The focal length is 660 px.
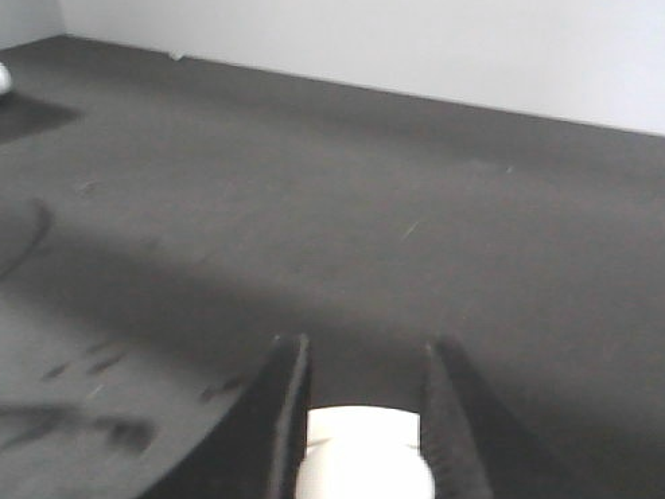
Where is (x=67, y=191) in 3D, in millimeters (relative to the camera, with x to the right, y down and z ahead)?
(-230, -51, 592)

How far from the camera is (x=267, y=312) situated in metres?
0.434

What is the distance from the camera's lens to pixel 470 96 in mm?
760

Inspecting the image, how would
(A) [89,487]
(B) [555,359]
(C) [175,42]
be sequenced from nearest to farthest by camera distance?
(A) [89,487], (B) [555,359], (C) [175,42]

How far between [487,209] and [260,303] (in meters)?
0.215

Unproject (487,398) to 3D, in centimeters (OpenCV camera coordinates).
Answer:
(2.2, 2.1, 9.3)

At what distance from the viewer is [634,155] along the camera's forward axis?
0.628 meters

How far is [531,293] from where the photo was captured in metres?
0.443

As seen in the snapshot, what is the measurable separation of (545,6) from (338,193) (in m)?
0.305

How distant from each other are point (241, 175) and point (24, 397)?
11.52 inches

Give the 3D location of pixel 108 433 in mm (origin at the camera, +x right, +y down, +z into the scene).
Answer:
(-114, 94, 352)

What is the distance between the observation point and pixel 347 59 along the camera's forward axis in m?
0.824

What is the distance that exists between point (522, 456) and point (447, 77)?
28.69 inches

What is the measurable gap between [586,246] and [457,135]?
23.4 centimetres

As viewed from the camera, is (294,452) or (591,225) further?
(591,225)

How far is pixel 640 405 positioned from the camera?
35.4 cm

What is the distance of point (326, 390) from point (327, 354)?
0.030 m

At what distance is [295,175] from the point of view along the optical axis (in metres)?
0.611

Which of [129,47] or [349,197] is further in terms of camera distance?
[129,47]

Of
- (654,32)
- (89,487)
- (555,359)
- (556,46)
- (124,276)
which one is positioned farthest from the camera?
(556,46)

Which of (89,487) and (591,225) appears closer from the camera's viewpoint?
(89,487)

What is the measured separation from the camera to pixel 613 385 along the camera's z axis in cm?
36.8

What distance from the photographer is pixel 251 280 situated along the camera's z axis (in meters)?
0.466
